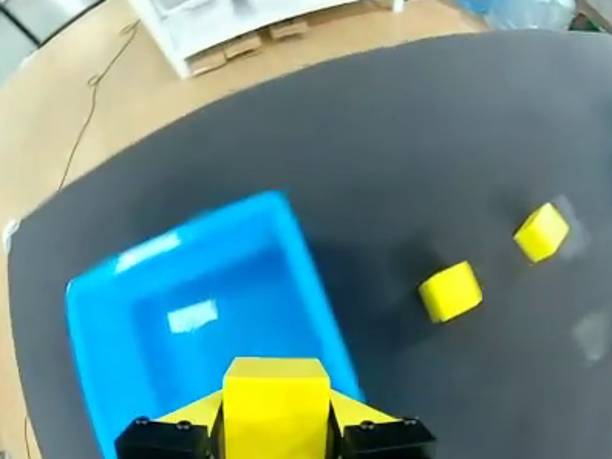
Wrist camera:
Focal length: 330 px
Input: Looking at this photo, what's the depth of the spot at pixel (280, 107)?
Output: About 29.7cm from the camera.
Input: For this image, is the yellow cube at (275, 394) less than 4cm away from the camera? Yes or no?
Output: No
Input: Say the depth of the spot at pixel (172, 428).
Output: About 7.2cm from the camera.
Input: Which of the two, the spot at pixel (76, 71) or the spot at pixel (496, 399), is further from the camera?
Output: That would be the spot at pixel (76, 71).
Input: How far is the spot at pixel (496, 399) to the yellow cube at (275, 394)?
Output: Around 20.8cm.
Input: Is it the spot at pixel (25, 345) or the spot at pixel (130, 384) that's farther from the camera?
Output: It's the spot at pixel (25, 345).
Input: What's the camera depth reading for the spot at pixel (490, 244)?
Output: The spot at pixel (490, 244) sits about 23.7cm away.
